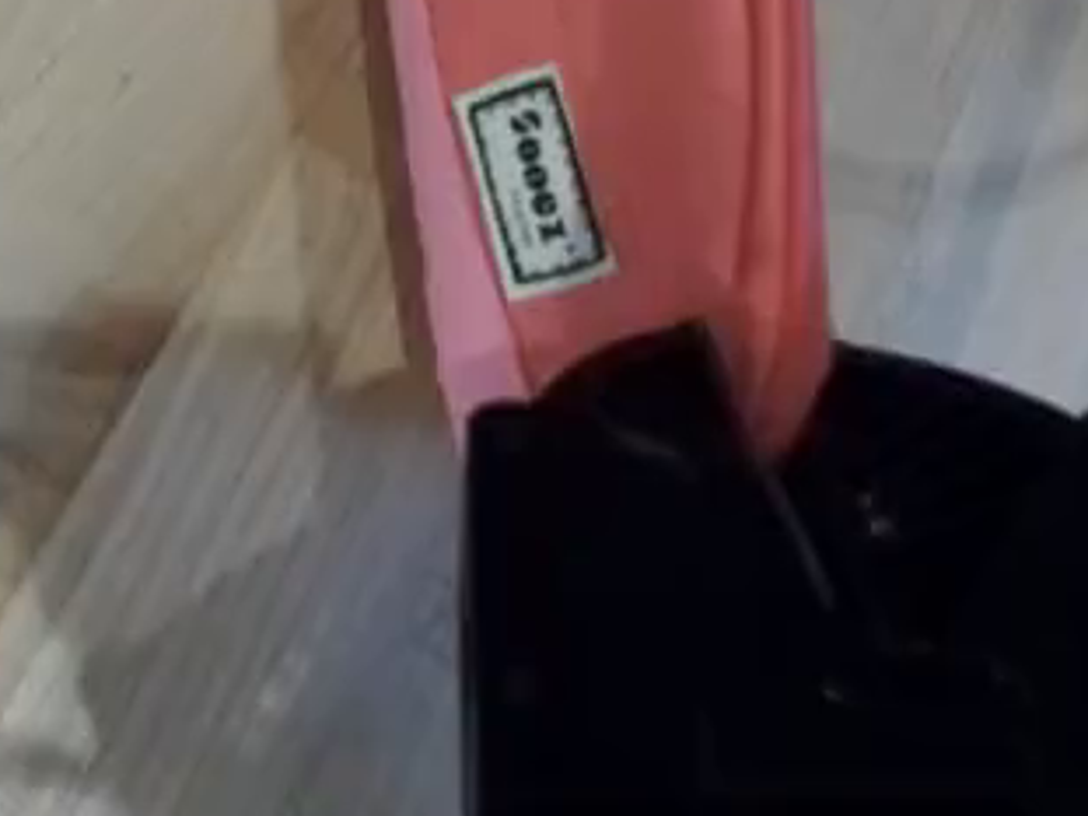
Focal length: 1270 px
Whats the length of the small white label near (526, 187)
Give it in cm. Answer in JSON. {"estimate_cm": 3.4}
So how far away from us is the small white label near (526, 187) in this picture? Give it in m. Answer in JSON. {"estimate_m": 0.195}
